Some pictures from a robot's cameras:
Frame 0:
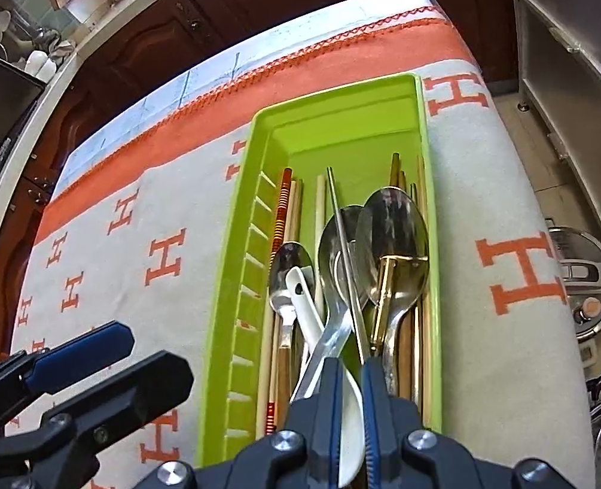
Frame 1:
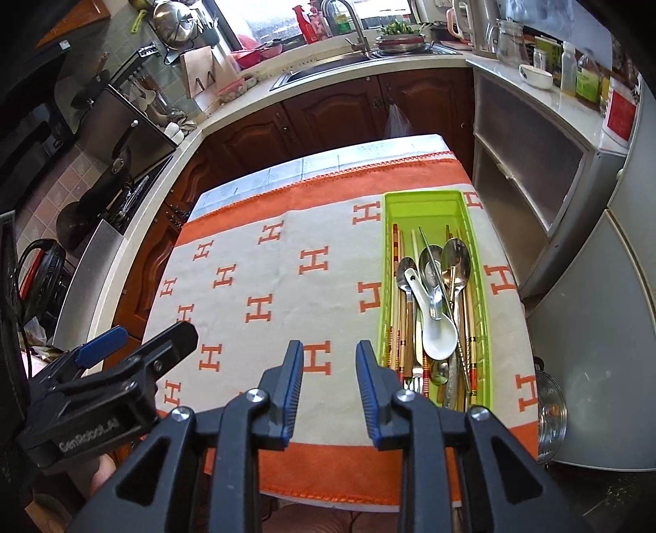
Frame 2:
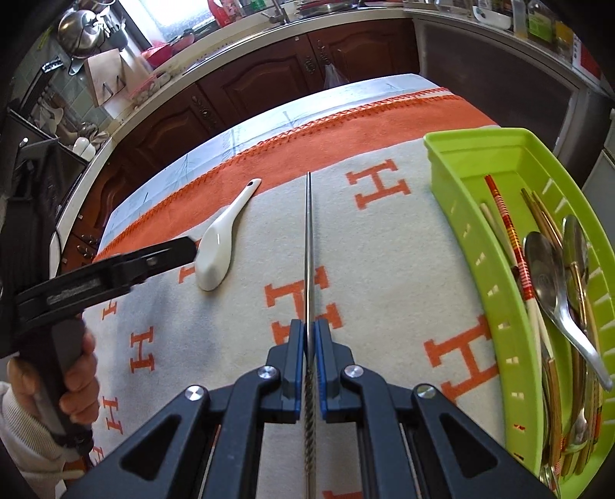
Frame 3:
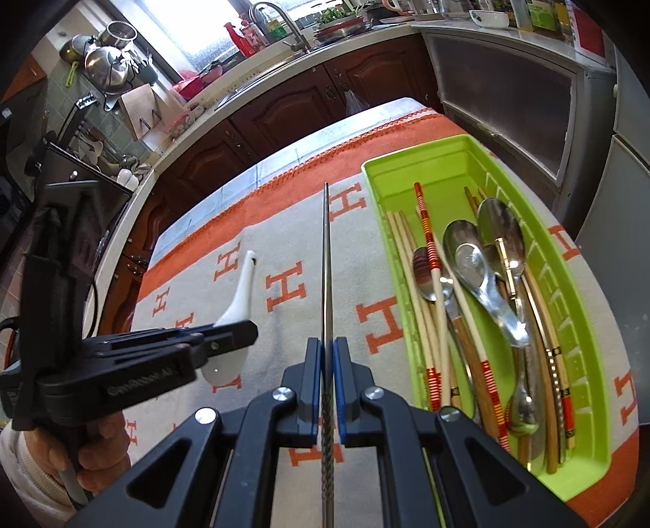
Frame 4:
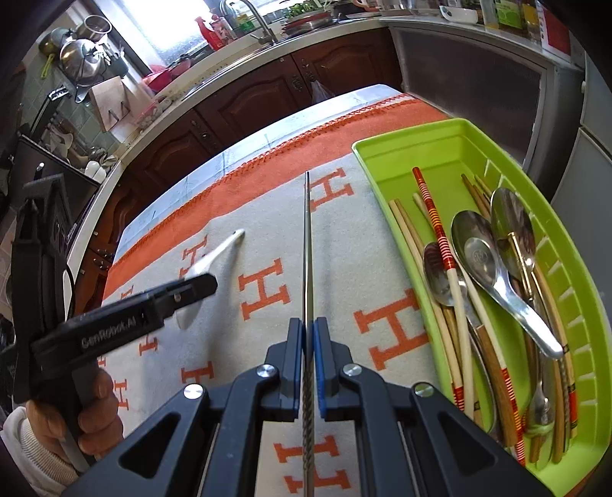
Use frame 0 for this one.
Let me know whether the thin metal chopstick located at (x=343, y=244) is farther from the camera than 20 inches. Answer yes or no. No
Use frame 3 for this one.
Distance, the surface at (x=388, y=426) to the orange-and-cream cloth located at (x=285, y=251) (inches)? 9.2
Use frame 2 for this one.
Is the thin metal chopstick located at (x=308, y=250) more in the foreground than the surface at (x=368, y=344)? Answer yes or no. No
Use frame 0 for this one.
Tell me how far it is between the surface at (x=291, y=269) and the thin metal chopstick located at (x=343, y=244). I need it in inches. 1.3
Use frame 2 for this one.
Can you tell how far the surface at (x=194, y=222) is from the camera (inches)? 9.0
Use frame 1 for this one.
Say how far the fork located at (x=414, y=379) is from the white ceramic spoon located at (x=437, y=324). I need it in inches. 2.6
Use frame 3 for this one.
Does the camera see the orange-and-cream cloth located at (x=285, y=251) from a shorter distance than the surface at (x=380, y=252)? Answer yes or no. No
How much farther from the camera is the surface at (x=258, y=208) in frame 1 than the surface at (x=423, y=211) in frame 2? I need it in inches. 13.3
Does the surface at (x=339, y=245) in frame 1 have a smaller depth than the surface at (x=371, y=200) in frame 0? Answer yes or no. No
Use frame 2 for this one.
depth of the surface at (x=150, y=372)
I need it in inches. 6.5
